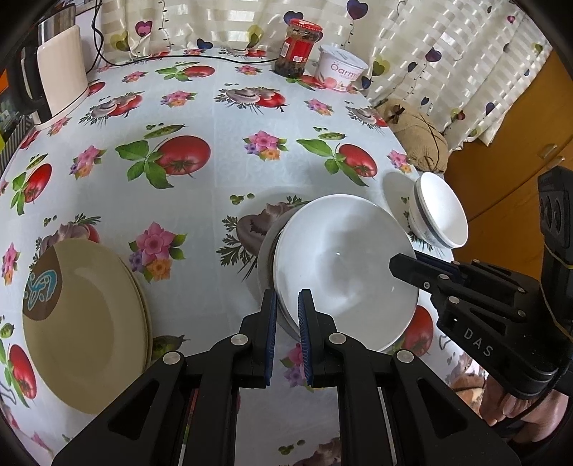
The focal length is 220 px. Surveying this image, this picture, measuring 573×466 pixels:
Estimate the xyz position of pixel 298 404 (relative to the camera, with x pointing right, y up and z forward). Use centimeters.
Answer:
(1.2, -14.6, 15.7)

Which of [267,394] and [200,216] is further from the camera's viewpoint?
[200,216]

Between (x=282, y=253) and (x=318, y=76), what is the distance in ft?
1.499

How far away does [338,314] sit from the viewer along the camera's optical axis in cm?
16.7

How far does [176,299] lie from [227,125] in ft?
0.745

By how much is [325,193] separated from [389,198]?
10.8 centimetres

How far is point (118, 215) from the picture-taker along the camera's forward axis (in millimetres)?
176

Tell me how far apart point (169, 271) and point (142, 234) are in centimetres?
4.7

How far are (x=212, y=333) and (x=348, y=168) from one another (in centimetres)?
26.3

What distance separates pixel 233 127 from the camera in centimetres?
26.3

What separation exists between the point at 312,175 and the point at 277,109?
140 mm

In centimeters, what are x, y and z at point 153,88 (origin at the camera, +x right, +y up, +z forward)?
(-22.8, 26.5, 26.4)

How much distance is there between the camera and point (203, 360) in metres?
0.068

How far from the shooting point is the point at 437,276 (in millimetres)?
118

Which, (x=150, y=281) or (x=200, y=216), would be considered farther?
(x=200, y=216)

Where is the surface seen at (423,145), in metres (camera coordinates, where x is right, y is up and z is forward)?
(0.406, 0.278, 0.506)

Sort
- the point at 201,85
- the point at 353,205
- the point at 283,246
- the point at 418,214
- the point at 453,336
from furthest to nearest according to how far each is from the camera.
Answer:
1. the point at 201,85
2. the point at 418,214
3. the point at 353,205
4. the point at 283,246
5. the point at 453,336

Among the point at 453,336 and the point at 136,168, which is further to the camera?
the point at 136,168

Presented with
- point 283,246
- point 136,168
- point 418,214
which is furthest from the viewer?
point 418,214

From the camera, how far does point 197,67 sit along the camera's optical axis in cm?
32.0

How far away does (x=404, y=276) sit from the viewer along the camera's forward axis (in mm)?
144

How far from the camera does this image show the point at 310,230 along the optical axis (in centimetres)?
16.2

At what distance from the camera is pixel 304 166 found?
266 mm
